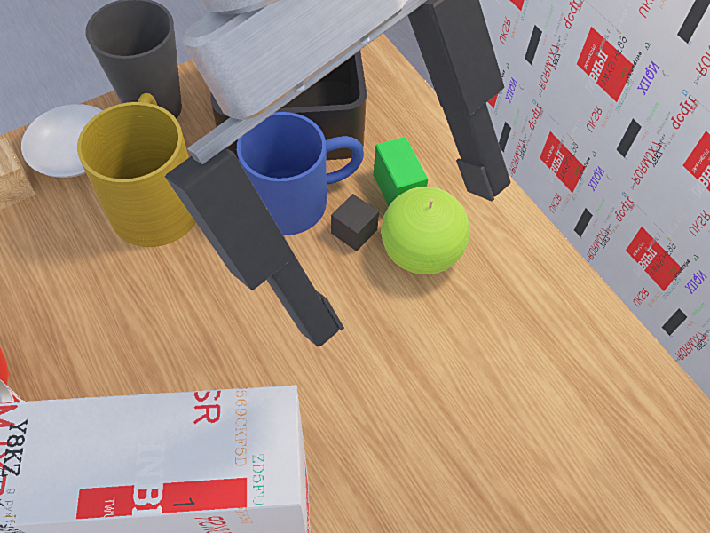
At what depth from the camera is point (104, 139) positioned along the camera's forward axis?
61.1 centimetres

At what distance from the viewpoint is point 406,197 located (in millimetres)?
596

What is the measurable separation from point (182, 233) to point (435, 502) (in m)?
0.315

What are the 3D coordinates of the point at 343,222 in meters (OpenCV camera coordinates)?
(-0.010, -0.038, 0.622)

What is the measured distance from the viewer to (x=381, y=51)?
0.770 m

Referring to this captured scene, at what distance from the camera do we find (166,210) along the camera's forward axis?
1.979 feet

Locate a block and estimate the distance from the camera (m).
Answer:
(397, 169), 0.632 m

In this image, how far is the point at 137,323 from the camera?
60.2 cm

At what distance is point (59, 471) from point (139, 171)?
1.234ft

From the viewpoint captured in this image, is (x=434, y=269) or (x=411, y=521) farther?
(x=434, y=269)

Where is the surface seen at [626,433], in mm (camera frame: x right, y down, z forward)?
(213, 131, 565)

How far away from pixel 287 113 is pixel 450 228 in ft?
0.563

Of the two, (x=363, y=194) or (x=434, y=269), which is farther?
(x=363, y=194)

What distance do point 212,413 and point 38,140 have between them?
43.9 centimetres

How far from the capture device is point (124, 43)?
679 mm

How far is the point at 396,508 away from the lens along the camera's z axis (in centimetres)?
53.2

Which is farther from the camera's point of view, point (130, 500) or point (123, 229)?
point (123, 229)

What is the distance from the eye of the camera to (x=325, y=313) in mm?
328

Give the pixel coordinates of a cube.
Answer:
(354, 222)
